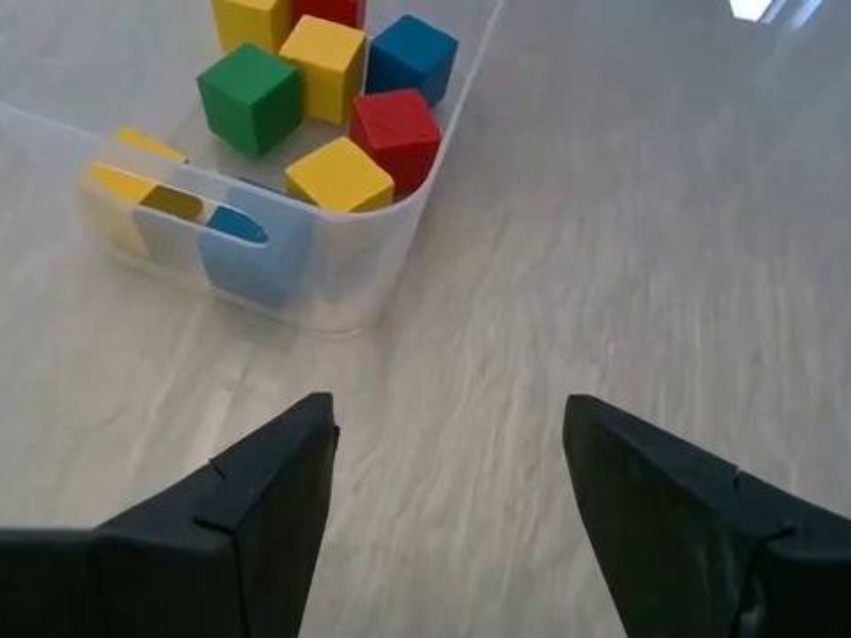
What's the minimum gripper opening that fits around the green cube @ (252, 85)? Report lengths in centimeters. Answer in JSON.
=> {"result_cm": 4.5}
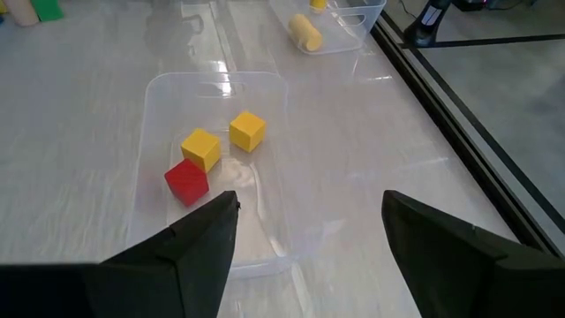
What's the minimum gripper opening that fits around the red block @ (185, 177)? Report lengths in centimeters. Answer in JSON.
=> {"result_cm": 3.5}
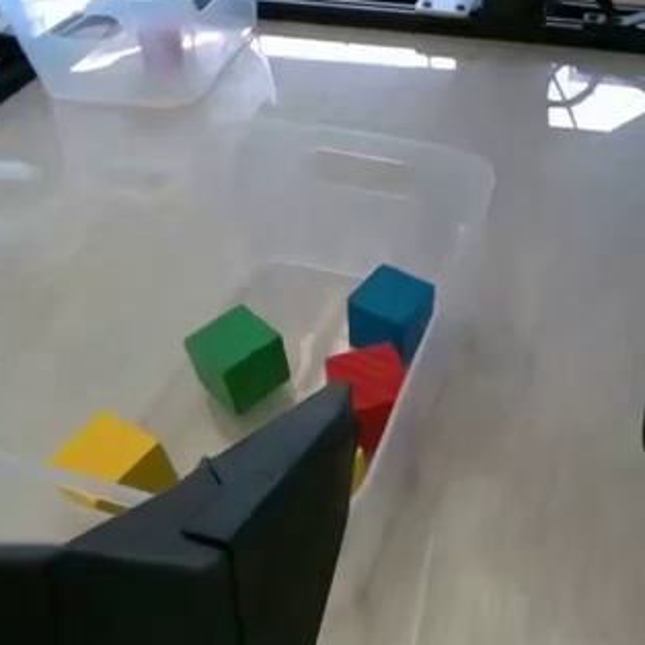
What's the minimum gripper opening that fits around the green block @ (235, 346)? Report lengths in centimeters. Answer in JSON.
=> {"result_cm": 3.6}
